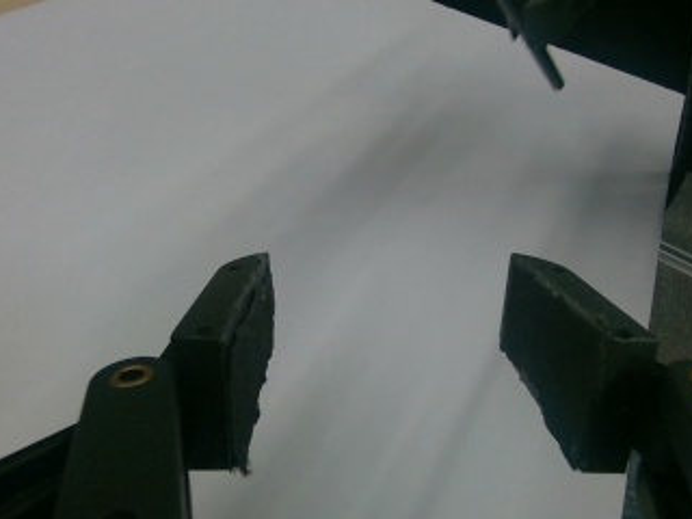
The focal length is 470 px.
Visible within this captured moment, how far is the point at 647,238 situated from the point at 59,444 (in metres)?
0.354

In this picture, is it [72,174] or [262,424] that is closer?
[262,424]

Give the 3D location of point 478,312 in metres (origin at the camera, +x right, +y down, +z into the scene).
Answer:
(0.072, 0.029, 0.254)

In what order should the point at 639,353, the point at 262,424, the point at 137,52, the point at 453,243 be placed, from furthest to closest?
1. the point at 137,52
2. the point at 453,243
3. the point at 262,424
4. the point at 639,353

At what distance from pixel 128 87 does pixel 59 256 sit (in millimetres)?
152

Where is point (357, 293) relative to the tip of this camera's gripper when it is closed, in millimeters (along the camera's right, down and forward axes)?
(-4, 10, 135)

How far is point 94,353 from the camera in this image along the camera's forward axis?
8.08 inches

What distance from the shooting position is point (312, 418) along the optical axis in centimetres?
20.4

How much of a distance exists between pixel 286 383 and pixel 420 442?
0.064m

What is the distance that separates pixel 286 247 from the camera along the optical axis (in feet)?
0.855

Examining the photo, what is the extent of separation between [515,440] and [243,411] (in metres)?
0.173

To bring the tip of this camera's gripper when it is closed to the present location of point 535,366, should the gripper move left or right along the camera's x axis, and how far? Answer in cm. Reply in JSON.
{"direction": "right", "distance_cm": 2.6}

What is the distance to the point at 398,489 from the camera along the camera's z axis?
19.1 centimetres

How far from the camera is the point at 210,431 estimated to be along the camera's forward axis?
0.242 feet

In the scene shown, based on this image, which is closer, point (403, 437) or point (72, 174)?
point (403, 437)

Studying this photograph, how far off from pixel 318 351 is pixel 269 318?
0.423 ft

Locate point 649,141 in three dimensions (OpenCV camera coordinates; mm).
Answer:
(260, -101, 398)

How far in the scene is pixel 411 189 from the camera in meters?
0.308

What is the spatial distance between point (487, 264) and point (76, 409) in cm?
21.9

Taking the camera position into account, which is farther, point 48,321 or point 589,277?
point 589,277

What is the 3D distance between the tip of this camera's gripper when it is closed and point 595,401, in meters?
0.052

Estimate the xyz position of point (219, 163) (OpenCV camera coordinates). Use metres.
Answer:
(-0.079, -0.060, 0.294)

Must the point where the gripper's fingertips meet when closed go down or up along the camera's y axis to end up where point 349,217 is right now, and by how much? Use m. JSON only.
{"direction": "up", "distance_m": 0.033}

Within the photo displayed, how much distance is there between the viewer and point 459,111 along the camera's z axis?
377 millimetres

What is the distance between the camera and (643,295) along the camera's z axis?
283mm

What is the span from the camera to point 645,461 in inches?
2.70

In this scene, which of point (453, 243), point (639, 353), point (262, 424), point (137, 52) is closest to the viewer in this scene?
point (639, 353)
